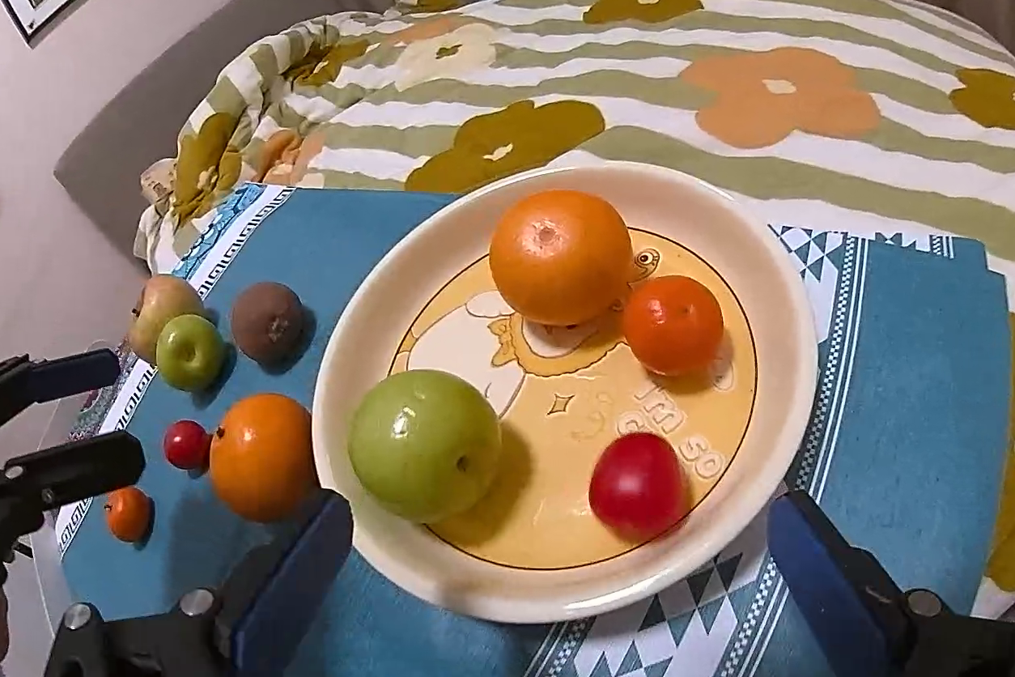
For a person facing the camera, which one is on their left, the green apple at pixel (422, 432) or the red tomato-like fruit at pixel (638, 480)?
the red tomato-like fruit

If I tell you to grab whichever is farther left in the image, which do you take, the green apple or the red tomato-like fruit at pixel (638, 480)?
the green apple

